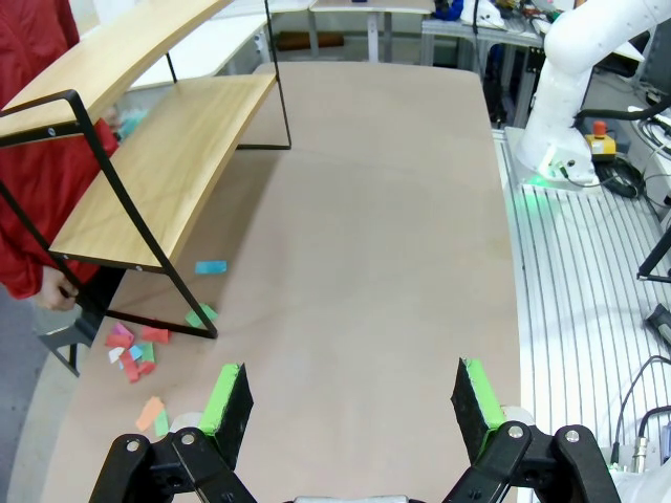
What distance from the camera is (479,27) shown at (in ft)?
4.992

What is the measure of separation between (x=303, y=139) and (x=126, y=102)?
807 millimetres

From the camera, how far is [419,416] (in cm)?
40.6

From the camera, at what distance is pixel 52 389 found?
50.97 inches

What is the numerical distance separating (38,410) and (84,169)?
1.420 m

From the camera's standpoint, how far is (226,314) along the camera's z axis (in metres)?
0.500

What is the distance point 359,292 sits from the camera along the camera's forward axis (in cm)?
51.1

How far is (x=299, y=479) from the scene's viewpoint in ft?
1.213

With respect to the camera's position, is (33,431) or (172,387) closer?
(172,387)

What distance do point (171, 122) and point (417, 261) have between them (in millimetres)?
426

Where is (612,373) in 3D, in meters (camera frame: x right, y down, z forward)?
(0.485, 0.206, 0.535)

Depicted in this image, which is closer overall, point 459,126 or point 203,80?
point 203,80

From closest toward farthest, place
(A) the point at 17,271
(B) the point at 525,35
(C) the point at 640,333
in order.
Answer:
(A) the point at 17,271 < (C) the point at 640,333 < (B) the point at 525,35

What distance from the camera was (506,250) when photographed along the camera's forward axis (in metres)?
0.537

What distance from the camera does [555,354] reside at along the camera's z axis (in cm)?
57.4

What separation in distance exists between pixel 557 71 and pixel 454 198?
392mm

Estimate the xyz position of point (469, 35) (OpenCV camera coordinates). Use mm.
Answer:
(627, -1092, 1565)

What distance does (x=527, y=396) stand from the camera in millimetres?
536

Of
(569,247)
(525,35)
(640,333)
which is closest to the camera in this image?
(640,333)

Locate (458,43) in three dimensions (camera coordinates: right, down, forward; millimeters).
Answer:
(776, -1417, 2149)

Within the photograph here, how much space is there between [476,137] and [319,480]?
66.3cm

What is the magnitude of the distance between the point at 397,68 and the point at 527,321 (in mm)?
693

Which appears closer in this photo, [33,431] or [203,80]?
[203,80]
